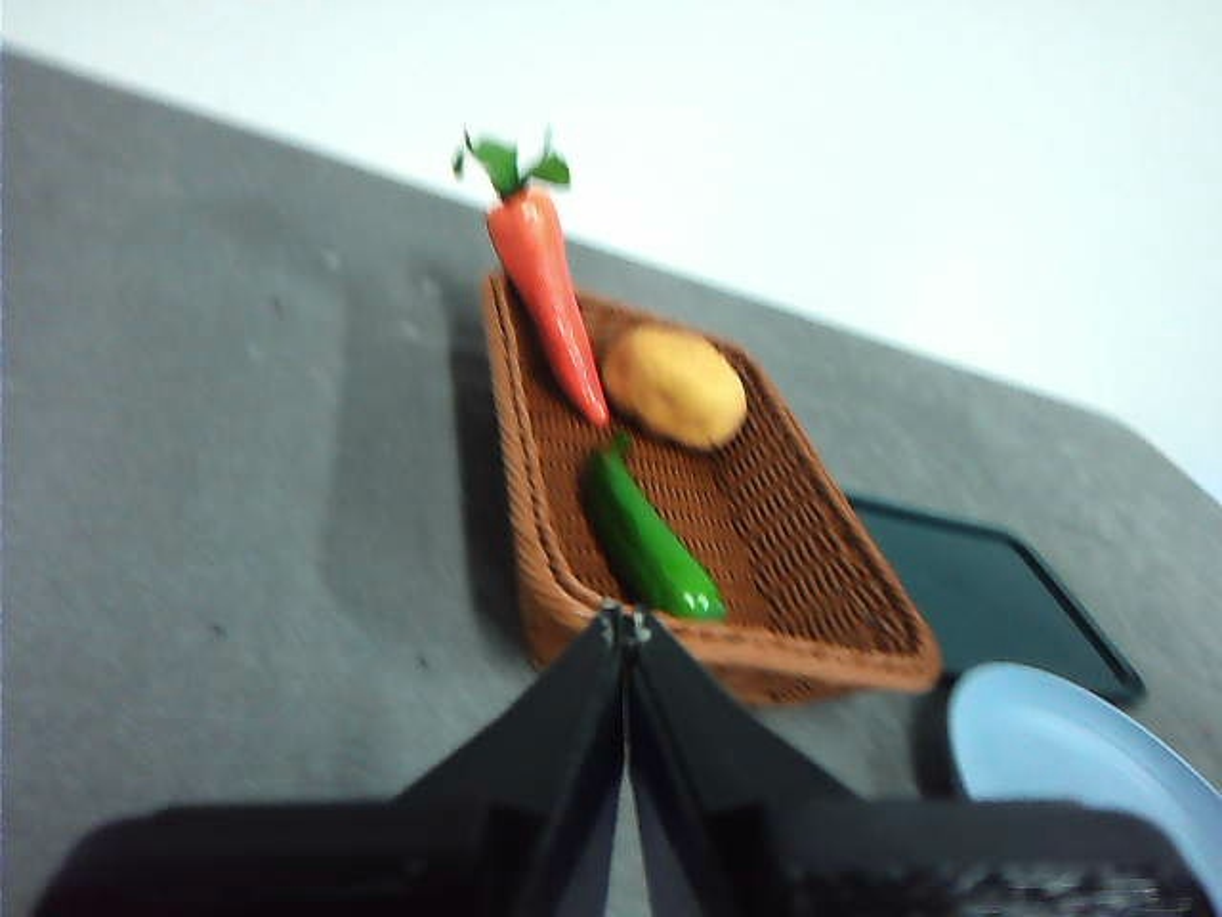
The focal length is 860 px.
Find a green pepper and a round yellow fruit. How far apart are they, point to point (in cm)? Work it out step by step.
Green pepper: at (646, 541), depth ≈ 39.2 cm
Round yellow fruit: at (673, 383), depth ≈ 50.1 cm
Difference in the image plane ≈ 8.4 cm
Depth difference = 50.1 − 39.2 = 10.9 cm
Straight-line distance = √(difference in the image plane² + depth difference²) = √(8.4² + 10.9²) = 13.8 cm
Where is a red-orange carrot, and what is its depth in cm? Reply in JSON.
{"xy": [543, 297], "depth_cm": 49.1}
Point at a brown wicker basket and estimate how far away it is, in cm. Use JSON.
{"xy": [839, 616], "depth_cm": 41.5}
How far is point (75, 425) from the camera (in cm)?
35.3
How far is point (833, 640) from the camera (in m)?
0.41
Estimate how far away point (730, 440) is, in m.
0.54
